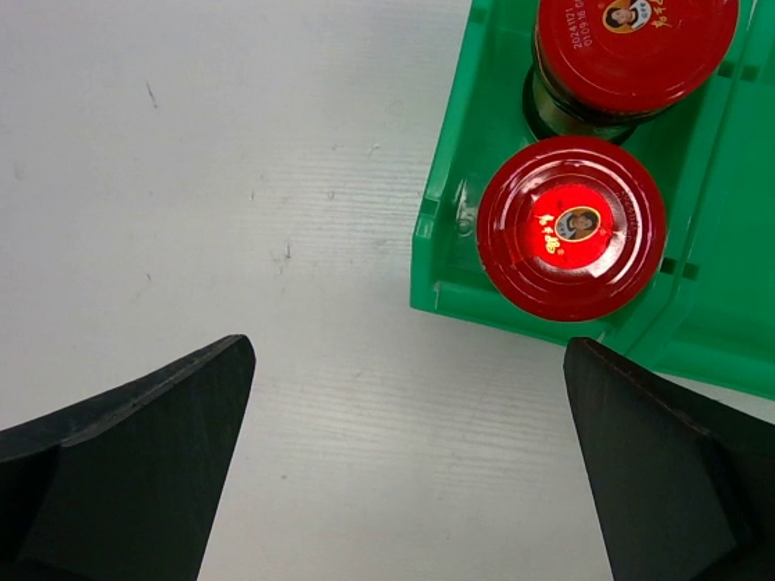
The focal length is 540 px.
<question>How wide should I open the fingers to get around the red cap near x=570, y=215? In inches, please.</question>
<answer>About 2.6 in.</answer>
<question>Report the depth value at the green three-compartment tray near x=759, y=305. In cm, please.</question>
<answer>About 31.1 cm.</answer>
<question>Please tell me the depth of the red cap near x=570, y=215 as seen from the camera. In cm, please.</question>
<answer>About 18.9 cm.</answer>
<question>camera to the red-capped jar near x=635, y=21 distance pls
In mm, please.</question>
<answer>About 181 mm.</answer>
